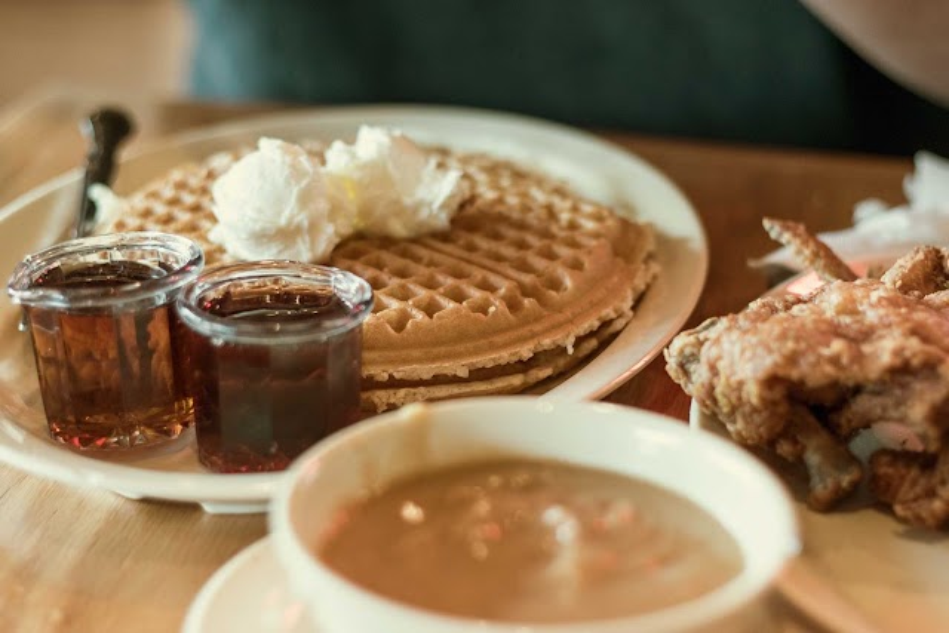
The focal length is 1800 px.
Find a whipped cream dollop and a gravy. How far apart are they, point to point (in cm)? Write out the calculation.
Whipped cream dollop: pixel (331, 197), depth ≈ 62.2 cm
Gravy: pixel (530, 543), depth ≈ 42.2 cm
Gap in the image plane ≈ 11.3 cm
Depth gap = 62.2 - 42.2 = 20.0 cm
Distance = √(gap in the image plane² + depth gap²) = √(11.3² + 20.0²) = 23.0 cm
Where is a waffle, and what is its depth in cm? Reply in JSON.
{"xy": [461, 280], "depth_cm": 62.1}
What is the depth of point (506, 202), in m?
0.699
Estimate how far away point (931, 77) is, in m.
0.832
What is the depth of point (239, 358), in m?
0.511
